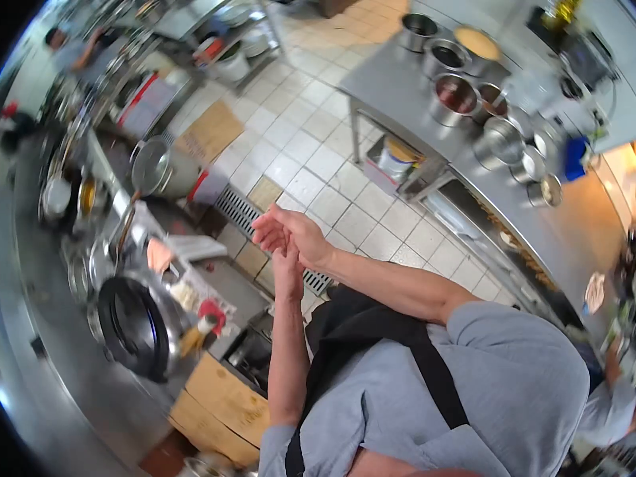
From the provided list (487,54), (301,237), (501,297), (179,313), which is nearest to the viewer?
(301,237)

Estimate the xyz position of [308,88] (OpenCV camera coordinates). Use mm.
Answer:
(-85, -1070, 1516)

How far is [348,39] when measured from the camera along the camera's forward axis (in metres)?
1.567

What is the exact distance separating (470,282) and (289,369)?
1498mm

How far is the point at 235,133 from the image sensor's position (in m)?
1.610

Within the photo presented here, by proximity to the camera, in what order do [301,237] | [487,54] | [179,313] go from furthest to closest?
[179,313] → [487,54] → [301,237]

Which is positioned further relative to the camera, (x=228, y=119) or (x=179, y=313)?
(x=228, y=119)

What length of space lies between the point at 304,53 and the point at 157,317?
1.939 m

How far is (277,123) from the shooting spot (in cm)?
156.7

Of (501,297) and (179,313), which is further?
(501,297)

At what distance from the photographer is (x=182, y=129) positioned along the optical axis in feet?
5.348

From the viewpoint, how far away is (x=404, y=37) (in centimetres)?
62.2

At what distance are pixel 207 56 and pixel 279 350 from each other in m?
1.604

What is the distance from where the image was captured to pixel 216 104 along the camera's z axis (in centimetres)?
160.9

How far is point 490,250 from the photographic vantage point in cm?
108.5

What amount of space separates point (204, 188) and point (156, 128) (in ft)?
2.544

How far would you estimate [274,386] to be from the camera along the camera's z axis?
1.357ft

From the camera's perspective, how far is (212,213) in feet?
5.292

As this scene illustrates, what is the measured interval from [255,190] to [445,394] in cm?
159.0

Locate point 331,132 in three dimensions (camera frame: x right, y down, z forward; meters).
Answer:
(0.079, -0.695, 1.505)

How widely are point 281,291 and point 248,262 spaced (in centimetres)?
119.1

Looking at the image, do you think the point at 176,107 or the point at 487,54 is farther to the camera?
the point at 176,107

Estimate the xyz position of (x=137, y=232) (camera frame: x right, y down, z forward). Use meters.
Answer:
(-0.760, -0.024, 0.820)
